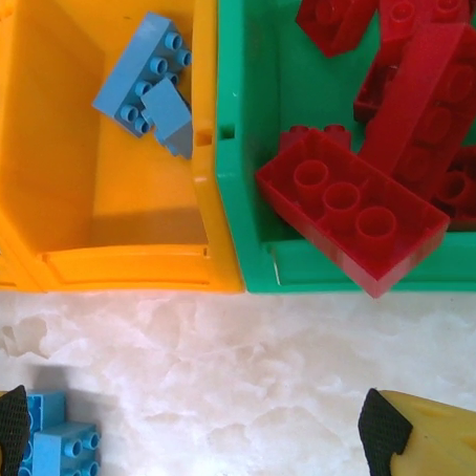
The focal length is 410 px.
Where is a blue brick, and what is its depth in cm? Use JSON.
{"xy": [167, 112], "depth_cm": 21.9}
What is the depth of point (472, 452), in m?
0.064
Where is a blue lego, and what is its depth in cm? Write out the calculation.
Pixel: (155, 55)
Endpoints: (117, 121), (175, 27)
Apparent size = √((175 - 117)² + (121 - 27)²) = 110 px
Physical size ≈ 6.2 cm
Depth = focal length × physical size / apparent size = 410 × 6.2 / 110 = 23.1 cm
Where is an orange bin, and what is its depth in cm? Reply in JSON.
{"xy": [88, 207], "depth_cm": 26.5}
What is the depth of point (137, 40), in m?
0.235
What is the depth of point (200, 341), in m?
0.230
